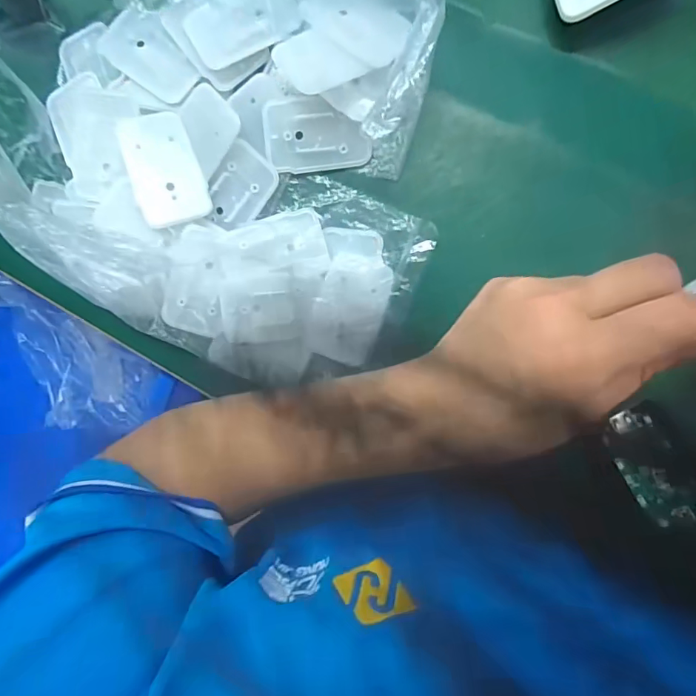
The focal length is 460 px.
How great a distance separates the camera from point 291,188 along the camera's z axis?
31.0cm

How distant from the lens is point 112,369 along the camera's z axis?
60.7 cm

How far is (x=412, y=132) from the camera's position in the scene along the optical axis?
29.2 cm

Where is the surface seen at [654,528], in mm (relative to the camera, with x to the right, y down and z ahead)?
(167, 99, 253)

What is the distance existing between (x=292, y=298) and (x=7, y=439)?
0.72m

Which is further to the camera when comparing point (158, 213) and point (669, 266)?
point (158, 213)

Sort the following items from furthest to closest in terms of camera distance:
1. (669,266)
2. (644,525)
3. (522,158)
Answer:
(522,158)
(644,525)
(669,266)

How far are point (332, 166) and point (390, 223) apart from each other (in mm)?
55

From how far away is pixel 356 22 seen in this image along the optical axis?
0.929ft

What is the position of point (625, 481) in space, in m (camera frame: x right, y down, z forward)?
(0.157, 0.076, 0.263)

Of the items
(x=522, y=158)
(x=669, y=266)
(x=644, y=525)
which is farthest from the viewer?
(x=522, y=158)

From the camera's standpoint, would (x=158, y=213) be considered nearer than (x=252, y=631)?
No

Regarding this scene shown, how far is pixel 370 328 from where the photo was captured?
0.30 metres

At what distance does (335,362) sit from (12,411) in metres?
0.72

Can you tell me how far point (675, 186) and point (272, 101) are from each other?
25.8 cm

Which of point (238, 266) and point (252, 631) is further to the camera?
point (238, 266)

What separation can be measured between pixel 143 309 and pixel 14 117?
144mm

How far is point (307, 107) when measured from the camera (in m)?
0.29

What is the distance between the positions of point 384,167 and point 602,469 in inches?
8.85

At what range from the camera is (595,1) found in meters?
0.25

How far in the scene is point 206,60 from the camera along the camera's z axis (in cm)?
29.5

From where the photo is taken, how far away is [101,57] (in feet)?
1.01

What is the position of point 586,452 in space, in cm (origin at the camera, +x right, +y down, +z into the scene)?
(13.9, 6.1, 27.0)
